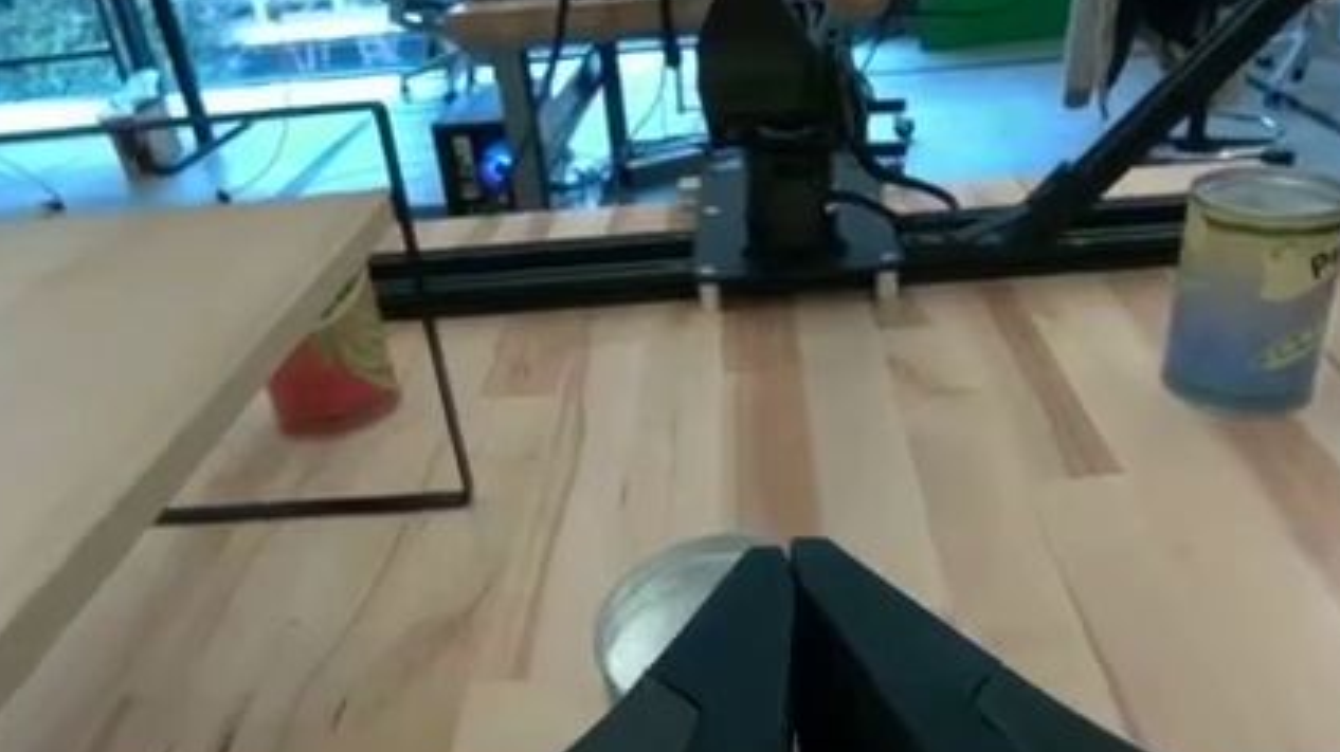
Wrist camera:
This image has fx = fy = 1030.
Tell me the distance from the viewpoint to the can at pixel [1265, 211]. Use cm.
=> approximately 43.6cm
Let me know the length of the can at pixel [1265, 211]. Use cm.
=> approximately 11.1cm
